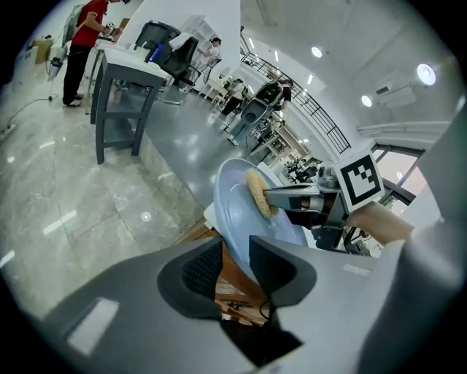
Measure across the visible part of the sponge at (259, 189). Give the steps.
True size ≈ 9.6 cm
Edge pixels: (250, 168), (271, 216)
Apparent size = √((271 − 250)² + (216 − 168)²) = 52 px
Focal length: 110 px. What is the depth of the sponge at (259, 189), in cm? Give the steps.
Distance = focal length × true size ÷ apparent size = 110 × 9.6 ÷ 52 = 20.3 cm
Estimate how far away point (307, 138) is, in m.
4.61
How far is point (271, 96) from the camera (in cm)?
136.2
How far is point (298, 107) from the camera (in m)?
4.09
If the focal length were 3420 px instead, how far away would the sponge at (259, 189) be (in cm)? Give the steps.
Distance = focal length × true size ÷ apparent size = 3420 × 9.6 ÷ 52 = 631.4 cm
